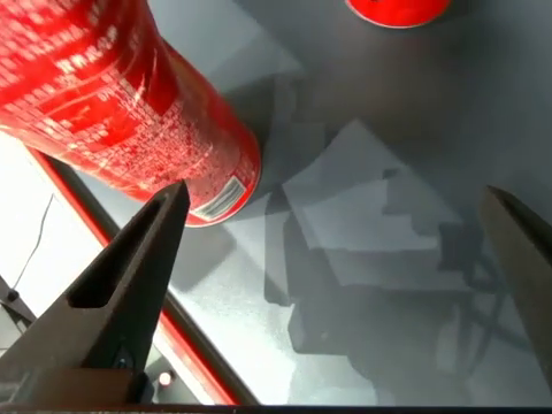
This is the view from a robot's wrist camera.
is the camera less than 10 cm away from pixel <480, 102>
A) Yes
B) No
B)
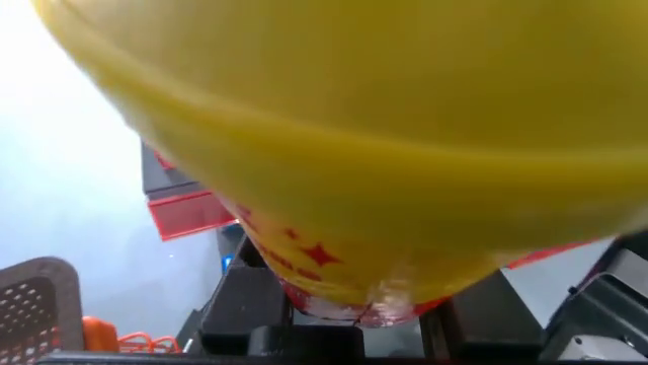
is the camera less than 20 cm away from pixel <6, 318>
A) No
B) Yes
A)
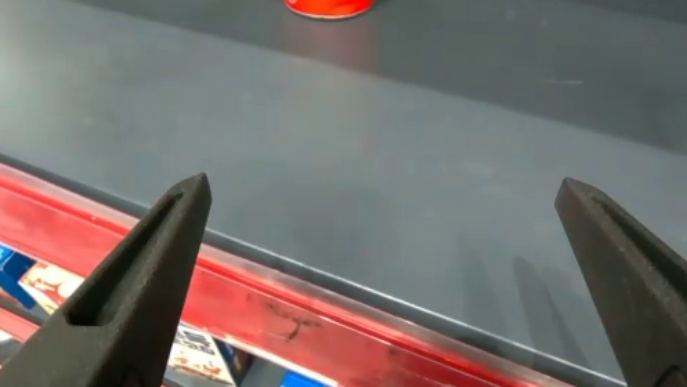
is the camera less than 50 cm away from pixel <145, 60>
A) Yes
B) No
A)
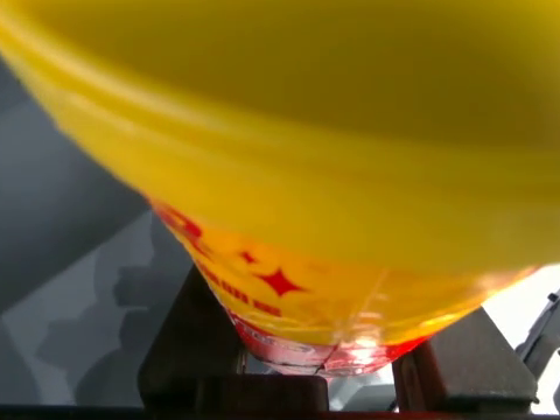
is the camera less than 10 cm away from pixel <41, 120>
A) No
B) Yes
A)
